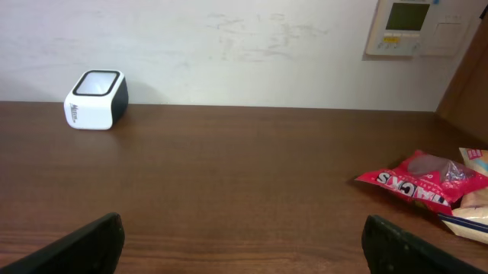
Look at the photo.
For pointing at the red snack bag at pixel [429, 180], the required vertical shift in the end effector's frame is down.
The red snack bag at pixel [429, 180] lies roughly 34 cm from the fingertips.
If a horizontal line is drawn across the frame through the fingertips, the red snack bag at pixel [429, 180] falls above it.
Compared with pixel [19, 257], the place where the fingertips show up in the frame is higher.
